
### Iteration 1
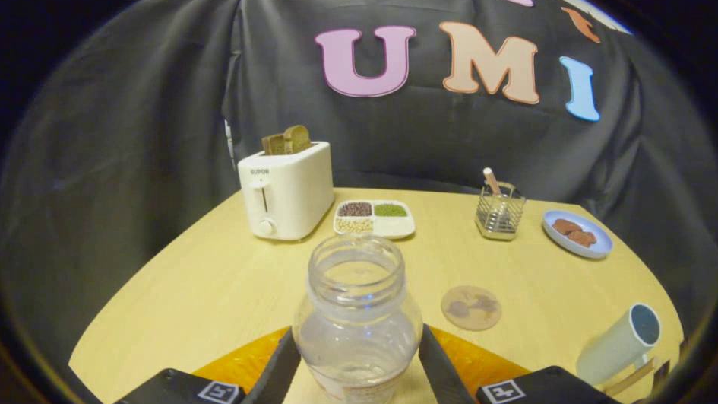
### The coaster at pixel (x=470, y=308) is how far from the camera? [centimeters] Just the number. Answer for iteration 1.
25.3

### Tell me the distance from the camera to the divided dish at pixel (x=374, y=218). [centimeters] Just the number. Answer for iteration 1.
46.4


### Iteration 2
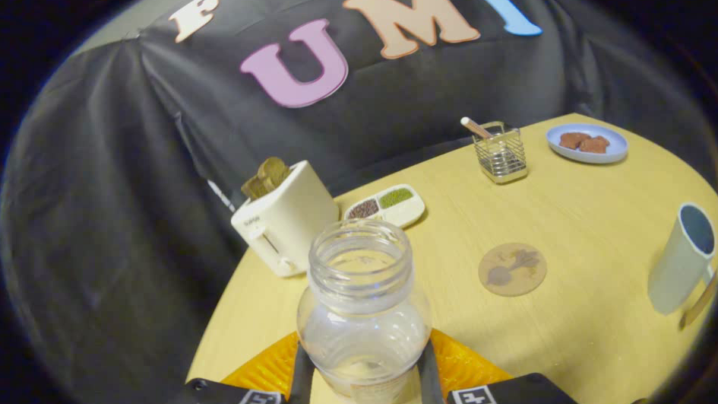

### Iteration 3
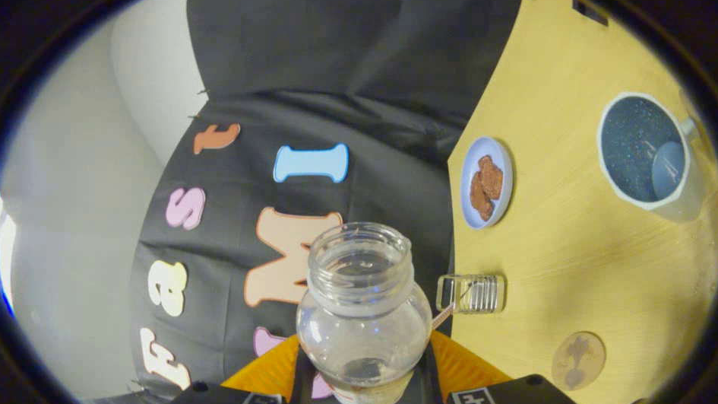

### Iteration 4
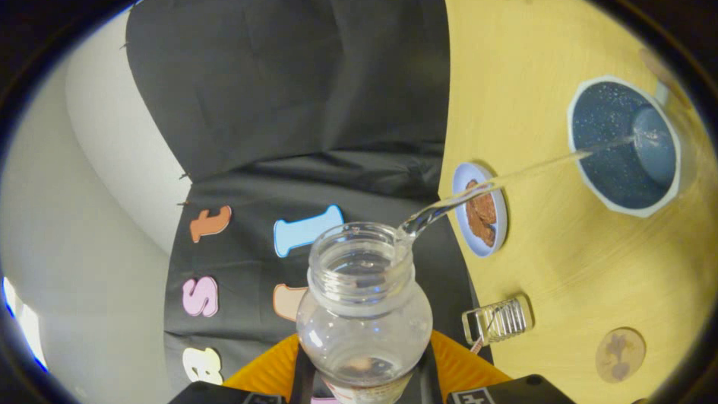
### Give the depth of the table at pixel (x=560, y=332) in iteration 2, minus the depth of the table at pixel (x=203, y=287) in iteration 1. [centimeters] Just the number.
-15.7

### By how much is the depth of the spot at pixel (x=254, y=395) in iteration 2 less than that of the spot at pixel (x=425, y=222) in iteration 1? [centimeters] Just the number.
41.9

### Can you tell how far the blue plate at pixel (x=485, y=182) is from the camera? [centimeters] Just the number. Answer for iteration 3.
45.8

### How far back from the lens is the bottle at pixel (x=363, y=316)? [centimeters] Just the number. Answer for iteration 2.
8.2

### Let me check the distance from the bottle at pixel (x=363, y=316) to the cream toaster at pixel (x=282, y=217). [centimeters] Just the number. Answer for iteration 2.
30.1

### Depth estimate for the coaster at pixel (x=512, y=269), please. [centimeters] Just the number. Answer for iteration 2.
23.4

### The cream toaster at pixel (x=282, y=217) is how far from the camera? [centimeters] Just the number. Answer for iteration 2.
35.9

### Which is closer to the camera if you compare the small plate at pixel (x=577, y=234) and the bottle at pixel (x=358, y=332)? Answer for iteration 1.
bottle

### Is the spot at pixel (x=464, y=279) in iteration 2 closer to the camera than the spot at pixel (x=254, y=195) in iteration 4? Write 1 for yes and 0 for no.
1

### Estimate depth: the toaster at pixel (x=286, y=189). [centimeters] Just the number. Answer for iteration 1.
36.6

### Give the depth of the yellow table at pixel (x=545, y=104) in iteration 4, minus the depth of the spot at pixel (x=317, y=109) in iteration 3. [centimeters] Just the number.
-90.1

